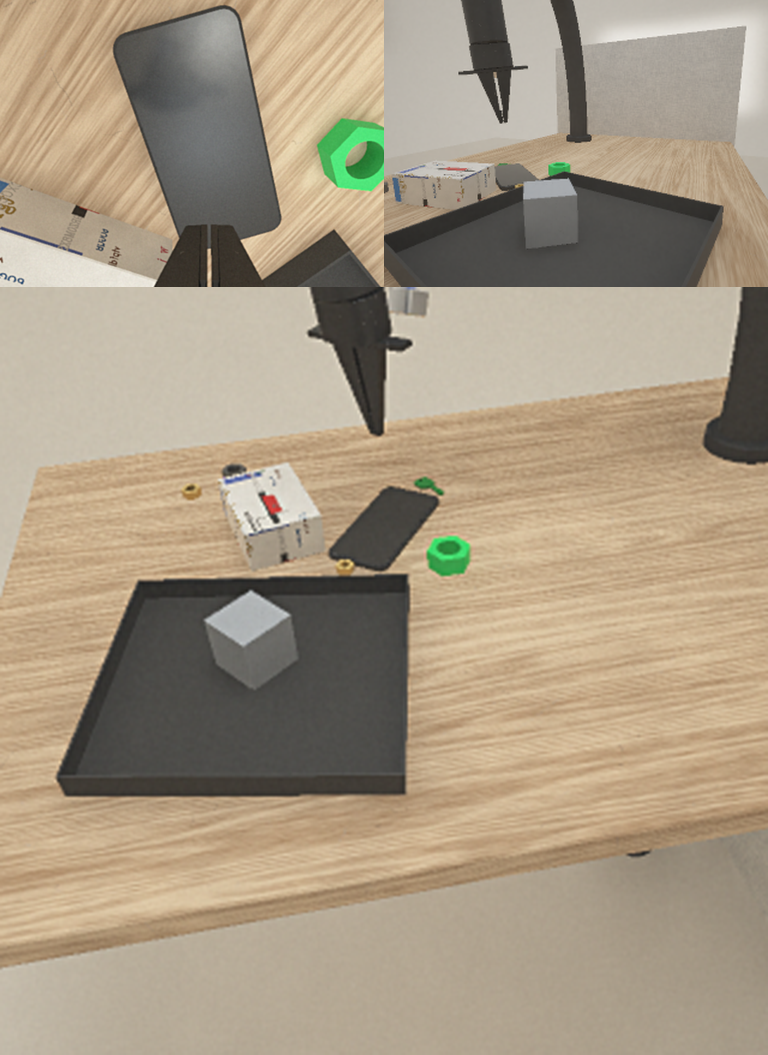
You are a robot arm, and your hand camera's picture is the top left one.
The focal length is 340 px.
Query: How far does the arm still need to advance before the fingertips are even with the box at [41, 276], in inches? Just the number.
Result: 2
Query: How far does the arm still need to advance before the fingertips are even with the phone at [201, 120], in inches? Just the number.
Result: 4
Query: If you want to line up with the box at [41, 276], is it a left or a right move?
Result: left
